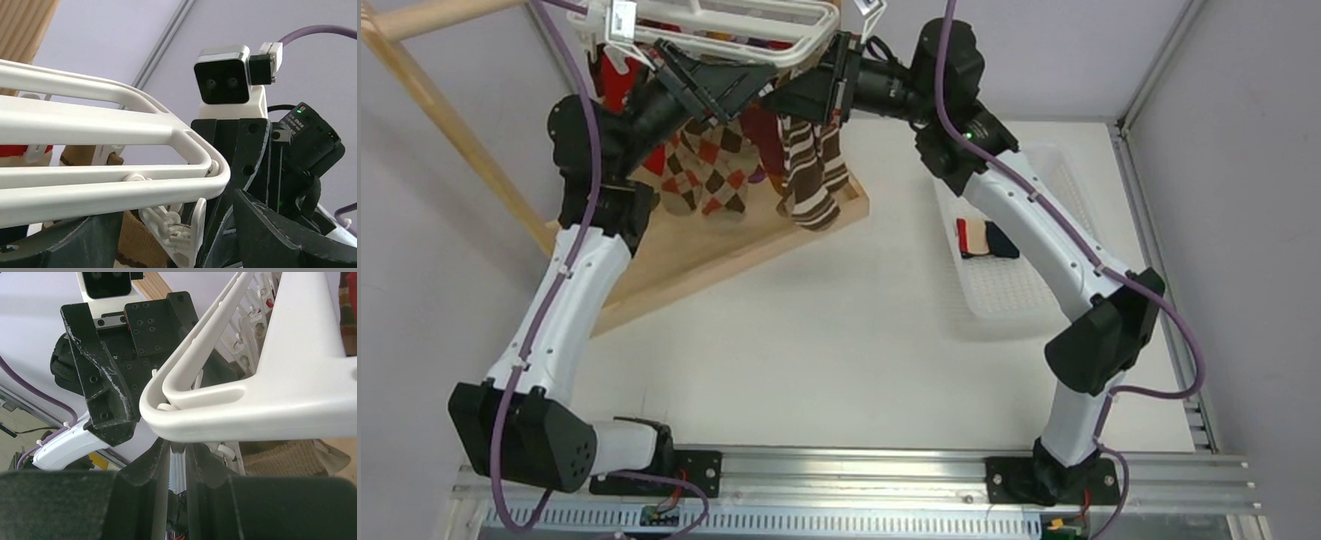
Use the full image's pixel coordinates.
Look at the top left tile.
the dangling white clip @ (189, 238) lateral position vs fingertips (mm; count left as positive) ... -7
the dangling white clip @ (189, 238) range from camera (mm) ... 151
